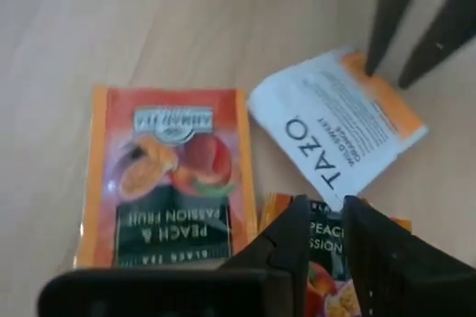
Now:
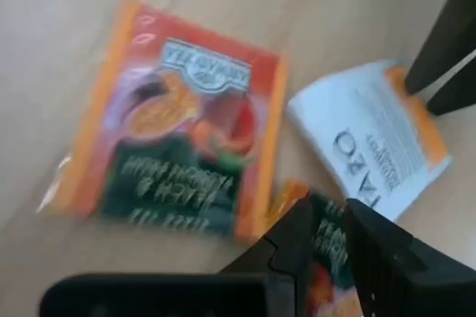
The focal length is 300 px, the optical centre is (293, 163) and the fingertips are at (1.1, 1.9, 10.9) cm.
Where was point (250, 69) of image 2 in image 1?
[211, 110]
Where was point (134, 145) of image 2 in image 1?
[130, 205]
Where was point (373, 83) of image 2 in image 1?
[324, 71]
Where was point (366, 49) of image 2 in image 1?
[316, 45]
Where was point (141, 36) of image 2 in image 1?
[116, 112]
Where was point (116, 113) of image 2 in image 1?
[110, 183]
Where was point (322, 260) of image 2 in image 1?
[317, 258]
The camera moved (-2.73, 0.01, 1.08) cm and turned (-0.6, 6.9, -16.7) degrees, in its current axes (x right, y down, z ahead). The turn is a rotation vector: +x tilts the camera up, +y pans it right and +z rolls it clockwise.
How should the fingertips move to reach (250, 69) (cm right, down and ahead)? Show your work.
Same point in image 1: (211, 110)
Lens distortion: small
With the camera's turn undone = (211, 110) rotated by (0.6, -6.9, 16.7) degrees = (191, 77)
Disparity in x = 191 - 250 = -59 px
Pixels from centre = 191 - 293 = -102 px
Depth = (focal length · move right - pixels from centre · move ahead) / disparity = (300 · (-2.73) - (-102) · 1.08) / (-59) = (-819 - (-110.16)) / (-59) = -708.84 / (-59) = 12.0 cm
Right of the camera = (x - centre x) · depth / focal length = (250 - 293) · 12.0 / 300 = -1.7 cm
Down from the camera = (y - centre y) · depth / focal length = (69 - 163) · 12.0 / 300 = -3.8 cm
From the fingertips = (right, down, depth) - fingertips = (-1.7, -3.8, 12.0) - (1.1, 1.9, 10.9) = (-2.8, -5.7, 1.1) cm
Between the fingers? no
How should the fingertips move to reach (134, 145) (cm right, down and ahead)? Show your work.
Same point in image 1: (130, 205)
Lens distortion: small
With the camera's turn undone = (130, 205) rotated by (0.6, -6.9, 16.7) degrees = (75, 147)
Disparity in x = 75 - 134 = -59 px
Pixels from centre = 75 - 293 = -218 px
Depth = (focal length · move right - pixels from centre · move ahead) / disparity = (300 · (-2.73) - (-218) · 1.08) / (-59) = (-819 - (-235.44)) / (-59) = -583.56 / (-59) = 9.9 cm
Right of the camera = (x - centre x) · depth / focal length = (134 - 293) · 9.9 / 300 = -5.2 cm
Down from the camera = (y - centre y) · depth / focal length = (145 - 163) · 9.9 / 300 = -0.6 cm
From the fingertips = (right, down, depth) - fingertips = (-5.2, -0.6, 9.9) - (1.1, 1.9, 10.9) = (-6.3, -2.5, -1.0) cm
Between the fingers? no
